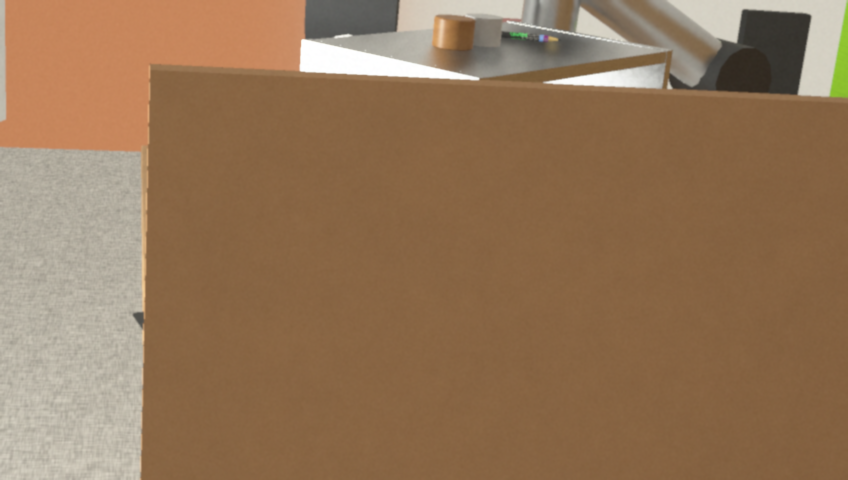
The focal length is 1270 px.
[request] Work out how far the cylinder at pixel (487, 29) is from the camera's viewpoint. Give it in feet.
[reply] It's 4.4 ft away.
[request] Estimate the camera's range to the surface at (644, 41). Give it in feet.
[reply] 6.0 ft.
[request] What's the distance to the surface at (568, 63) from the camera position (feet)?
[reply] 4.2 ft, roughly.
